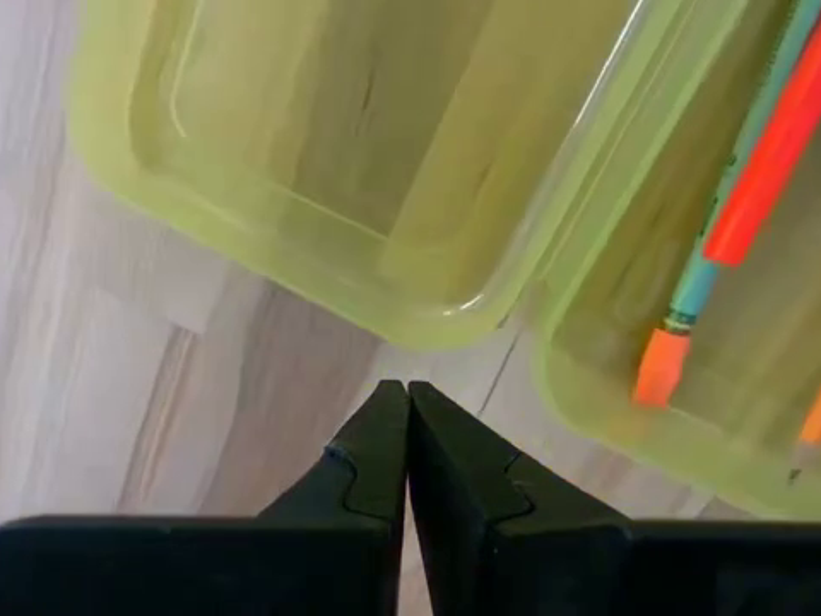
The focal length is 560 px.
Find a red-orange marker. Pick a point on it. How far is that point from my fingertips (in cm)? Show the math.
Where the fingertips would meet: at (415, 410), depth ≈ 11.0 cm
Red-orange marker: at (773, 159), depth ≈ 14.1 cm
Ahead = object depth - fingertip depth = 14.1 - 11.0 = 3.1 cm
Right of the fingertips ≈ 9.5 cm
Down from the fingertips ≈ -5.8 cm
Distance = √(ahead² + right² + down²) = √(3.1² + 9.5² + (-5.8)²) = 11.6 cm
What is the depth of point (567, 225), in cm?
16.7
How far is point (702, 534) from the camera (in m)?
0.035
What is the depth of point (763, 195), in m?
0.144
